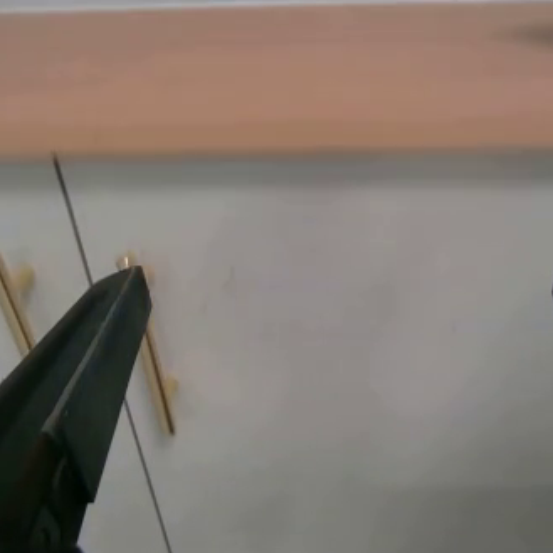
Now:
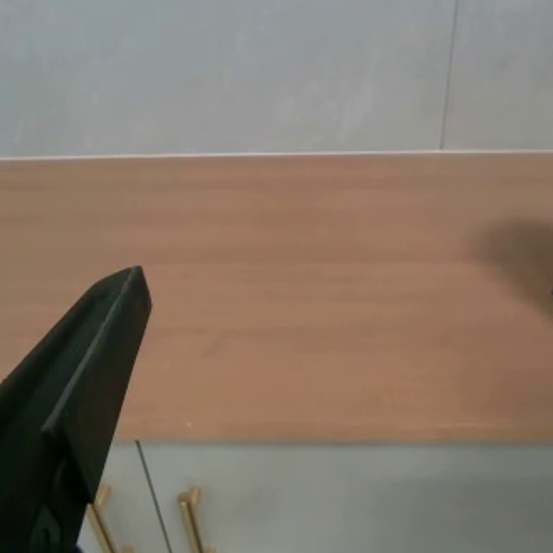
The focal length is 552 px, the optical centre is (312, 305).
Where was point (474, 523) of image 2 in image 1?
[527, 317]
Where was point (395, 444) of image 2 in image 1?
[424, 155]
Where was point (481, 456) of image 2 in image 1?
[543, 182]
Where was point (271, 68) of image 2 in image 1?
out of view
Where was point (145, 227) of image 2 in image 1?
[107, 36]
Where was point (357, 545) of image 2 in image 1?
[368, 358]
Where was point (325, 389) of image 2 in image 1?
[324, 94]
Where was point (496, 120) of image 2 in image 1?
out of view
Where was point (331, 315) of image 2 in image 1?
[332, 62]
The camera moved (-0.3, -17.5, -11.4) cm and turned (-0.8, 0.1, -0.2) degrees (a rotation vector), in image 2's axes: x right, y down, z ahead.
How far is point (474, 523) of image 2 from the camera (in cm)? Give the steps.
In image 1: (527, 317)
Lens distortion: small
With the camera's turn undone = (527, 317) rotated by (0.8, -0.1, 0.2) degrees = (526, 310)
Shift in y = 310 - 523 = -213 px
Pixels from centre = 310 - 305 = 5 px
Depth = (focal length * move down - pixels from centre * move ahead) / shift = (552 * (-17.5) - 5 * (-11.4)) / (-213) = (-9660 - (-57)) / (-213) = -9603 / (-213) = 45.1 cm
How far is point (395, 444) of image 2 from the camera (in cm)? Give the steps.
In image 1: (424, 155)
Lens distortion: small
With the camera's turn undone = (424, 155) rotated by (0.8, -0.1, 0.2) degrees = (424, 147)
Shift in y = 147 - 444 = -297 px
Pixels from centre = 147 - 305 = -158 px
Depth = (focal length * move down - pixels from centre * move ahead) / shift = (552 * (-17.5) - (-158) * (-11.4)) / (-297) = (-9660 - 1801.2) / (-297) = -11461.2 / (-297) = 38.6 cm
